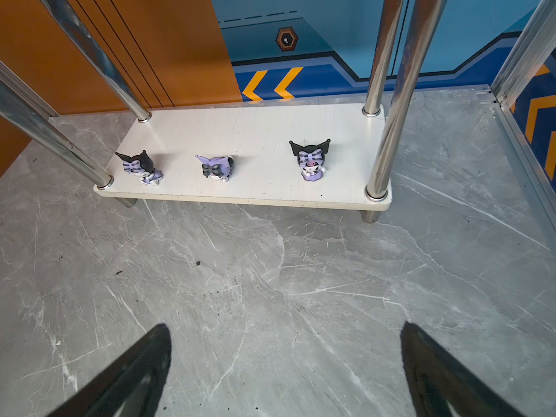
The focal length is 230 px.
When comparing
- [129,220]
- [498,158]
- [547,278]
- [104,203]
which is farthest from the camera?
[104,203]

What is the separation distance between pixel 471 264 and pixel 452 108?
306 mm

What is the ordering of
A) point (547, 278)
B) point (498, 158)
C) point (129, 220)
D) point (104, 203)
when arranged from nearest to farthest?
point (547, 278) → point (498, 158) → point (129, 220) → point (104, 203)

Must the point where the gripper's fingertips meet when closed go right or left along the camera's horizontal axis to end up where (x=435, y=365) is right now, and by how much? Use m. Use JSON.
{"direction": "right", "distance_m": 0.047}

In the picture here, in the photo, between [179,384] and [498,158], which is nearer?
[179,384]

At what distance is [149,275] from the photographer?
1.307 feet

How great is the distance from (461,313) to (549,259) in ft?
0.47

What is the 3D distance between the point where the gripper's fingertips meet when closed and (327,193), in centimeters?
25.8

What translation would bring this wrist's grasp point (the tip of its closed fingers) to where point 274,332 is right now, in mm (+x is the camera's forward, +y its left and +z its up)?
(228, 7, -110)

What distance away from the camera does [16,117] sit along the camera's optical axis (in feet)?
1.00

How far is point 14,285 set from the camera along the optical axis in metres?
0.44

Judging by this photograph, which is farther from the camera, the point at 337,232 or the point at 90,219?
the point at 90,219

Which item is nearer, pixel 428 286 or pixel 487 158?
pixel 428 286

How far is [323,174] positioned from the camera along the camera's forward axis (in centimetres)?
35.1

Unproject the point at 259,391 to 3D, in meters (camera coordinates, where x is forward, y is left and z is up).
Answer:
(0.296, 0.022, -0.211)

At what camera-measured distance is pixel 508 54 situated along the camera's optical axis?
44.6cm

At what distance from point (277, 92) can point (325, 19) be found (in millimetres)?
183

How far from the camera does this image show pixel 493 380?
0.26 metres

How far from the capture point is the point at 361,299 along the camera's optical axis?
323 mm

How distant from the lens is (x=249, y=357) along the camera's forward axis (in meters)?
0.32

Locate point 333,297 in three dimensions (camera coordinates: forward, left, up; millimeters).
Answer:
(331, -78, -117)

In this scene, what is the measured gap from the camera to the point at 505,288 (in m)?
0.30

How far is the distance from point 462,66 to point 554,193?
0.28 metres

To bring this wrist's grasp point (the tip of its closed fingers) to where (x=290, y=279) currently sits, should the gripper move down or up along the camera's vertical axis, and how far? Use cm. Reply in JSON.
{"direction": "down", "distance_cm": 5.1}

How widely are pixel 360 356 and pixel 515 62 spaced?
58.6 cm

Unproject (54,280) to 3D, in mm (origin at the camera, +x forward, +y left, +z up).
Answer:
(427, 394, -118)

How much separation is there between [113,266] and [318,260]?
0.35m
